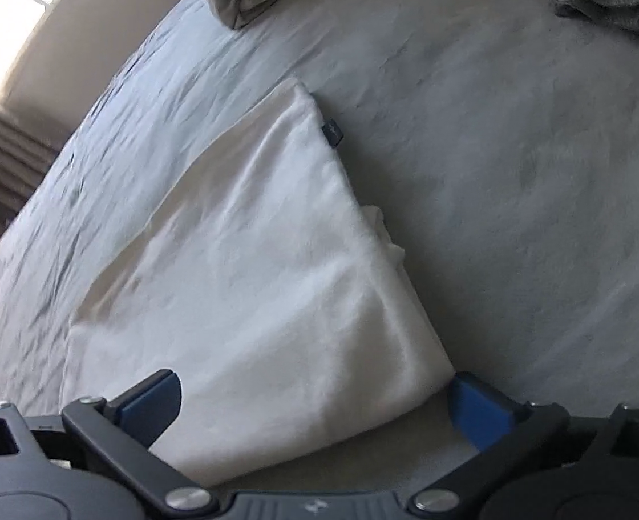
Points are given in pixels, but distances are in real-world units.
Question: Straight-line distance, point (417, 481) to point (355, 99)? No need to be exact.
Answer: The distance is about 9 inches.

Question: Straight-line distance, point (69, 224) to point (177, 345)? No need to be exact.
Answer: The distance is about 21 inches.

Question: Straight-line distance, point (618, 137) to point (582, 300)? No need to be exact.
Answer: The distance is about 3 inches.

